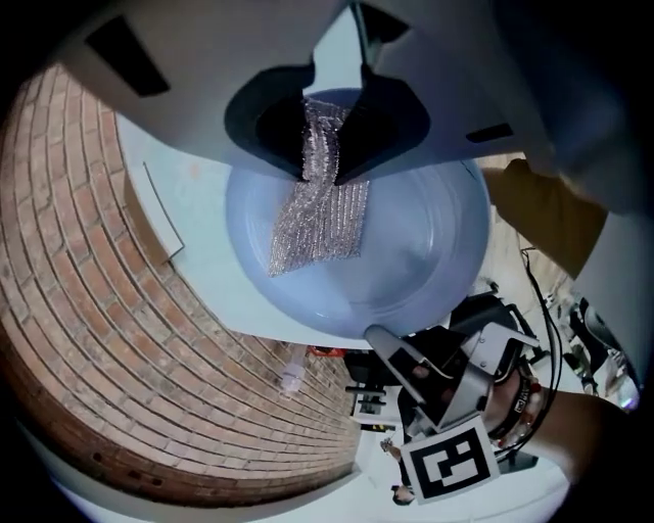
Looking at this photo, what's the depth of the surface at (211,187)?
177 mm
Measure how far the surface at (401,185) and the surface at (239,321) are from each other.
464 mm
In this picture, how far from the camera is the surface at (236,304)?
332 mm
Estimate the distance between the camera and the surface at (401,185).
113 mm
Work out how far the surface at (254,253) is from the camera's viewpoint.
182 mm
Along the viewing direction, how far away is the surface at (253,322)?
351 mm
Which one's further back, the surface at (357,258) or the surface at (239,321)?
the surface at (239,321)
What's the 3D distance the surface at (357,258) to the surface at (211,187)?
218 mm
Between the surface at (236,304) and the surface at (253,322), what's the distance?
62 mm
